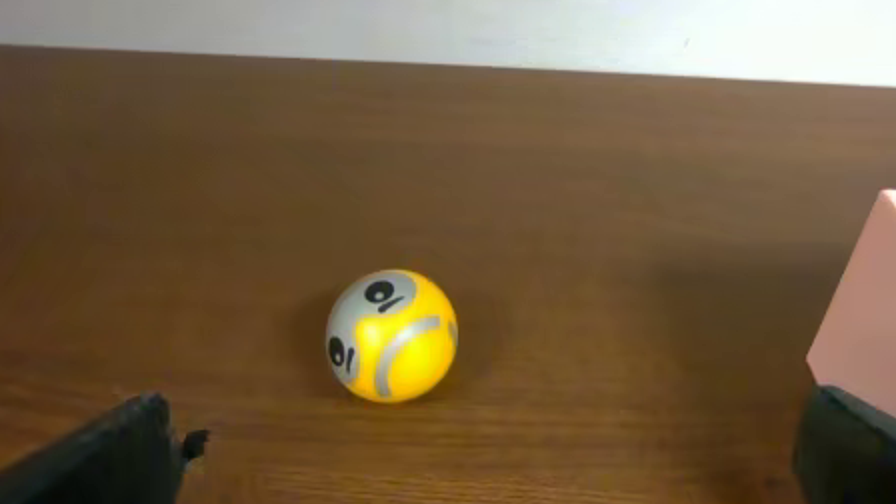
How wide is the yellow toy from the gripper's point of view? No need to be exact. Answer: Somewhere near 6 centimetres.
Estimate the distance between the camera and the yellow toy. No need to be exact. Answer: It's about 27 centimetres away.
